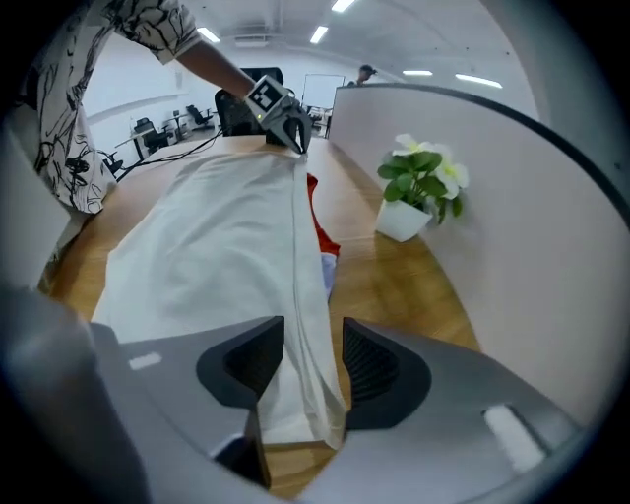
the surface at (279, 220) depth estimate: 20.1 cm.
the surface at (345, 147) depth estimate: 48.4 cm.
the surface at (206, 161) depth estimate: 29.9 cm.
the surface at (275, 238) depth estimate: 17.8 cm.
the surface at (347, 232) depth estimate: 21.8 cm.
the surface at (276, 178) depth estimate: 27.2 cm.
